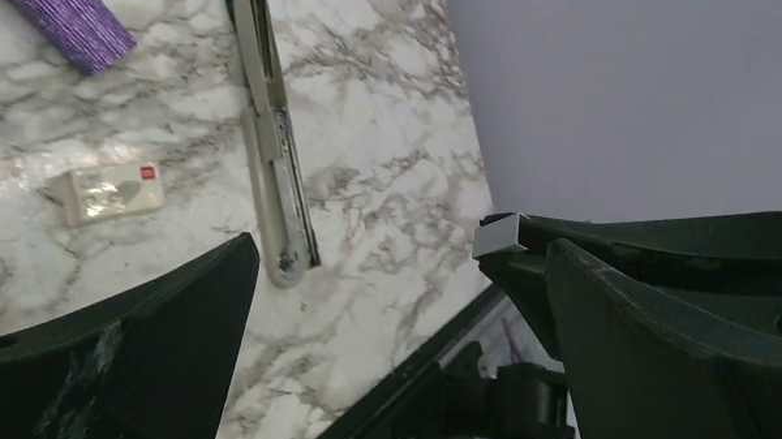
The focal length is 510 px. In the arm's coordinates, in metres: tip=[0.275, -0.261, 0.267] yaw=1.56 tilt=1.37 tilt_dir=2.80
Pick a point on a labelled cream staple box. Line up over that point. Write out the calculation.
Labelled cream staple box: pixel (99, 193)
Going straight down, the gripper lands at: (25, 294)
Gap right in the picture ≈ 0.019 m
Gap up in the picture ≈ 0.060 m
Picture right, in the arm's axes = (cos(yaw), sin(yaw)) = (cos(1.56), sin(1.56)) = (0.011, 1.000)
Picture up, in the arm's axes = (-sin(yaw), cos(yaw)) = (-1.000, 0.011)
Move = gap right × picture right + gap up × picture up = 0.019 × (0.011, 1.000) + 0.060 × (-1.000, 0.011) = (-0.060, 0.020) m
New position = tip + move = (0.275, -0.261) + (-0.060, 0.020) = (0.215, -0.241) m
Length of the move = √((-0.060)² + 0.020²) = 0.063 m
Lined up already (within 0.02 m)? 0.063 ≥ 0.02, so no
